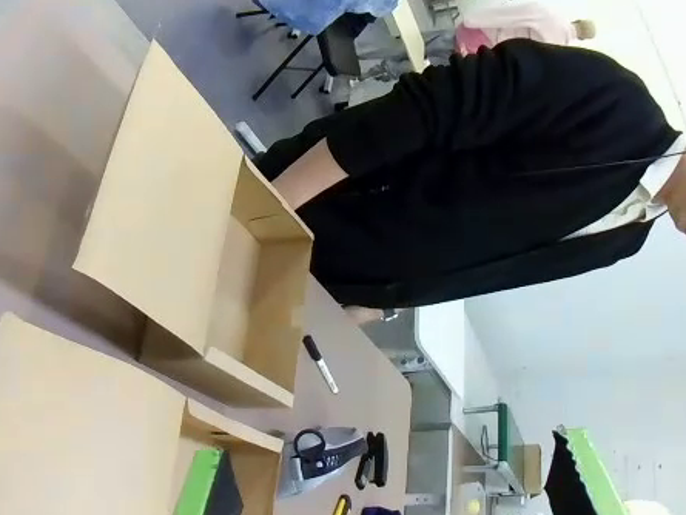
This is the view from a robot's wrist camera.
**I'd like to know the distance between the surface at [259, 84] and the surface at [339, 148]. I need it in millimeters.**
2027 millimeters

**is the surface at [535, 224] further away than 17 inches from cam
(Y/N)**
Y

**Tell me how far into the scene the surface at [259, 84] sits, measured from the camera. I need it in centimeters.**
266.5 centimeters

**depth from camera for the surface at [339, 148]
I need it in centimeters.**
80.8 centimeters

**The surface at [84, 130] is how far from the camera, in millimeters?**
507 millimeters

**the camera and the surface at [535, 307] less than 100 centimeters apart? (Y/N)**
N

